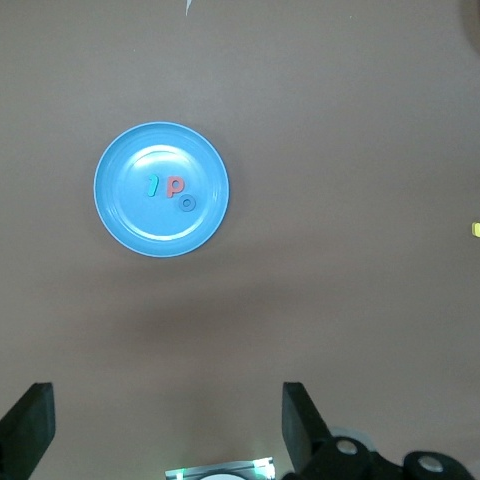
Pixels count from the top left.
Q1. Before grasping the blue plate at (161, 184), what lateral and vertical alignment move is needed? (in centimeters)
A1. Left by 3.9 cm / up by 11.5 cm.

Q2. Compute the distance along the gripper's forward axis from the finger tips to the blue plate at (161, 184). (in centimeters)
A2. Around 43.0 cm.

